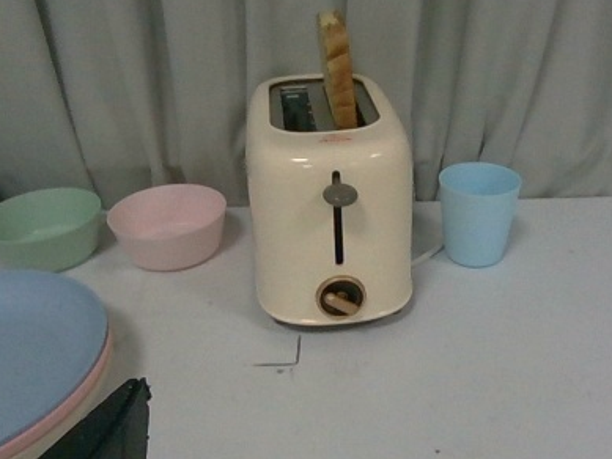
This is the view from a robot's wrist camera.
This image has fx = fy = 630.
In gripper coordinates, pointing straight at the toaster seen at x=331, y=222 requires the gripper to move down.
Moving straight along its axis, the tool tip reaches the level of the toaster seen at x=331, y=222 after 34 cm.
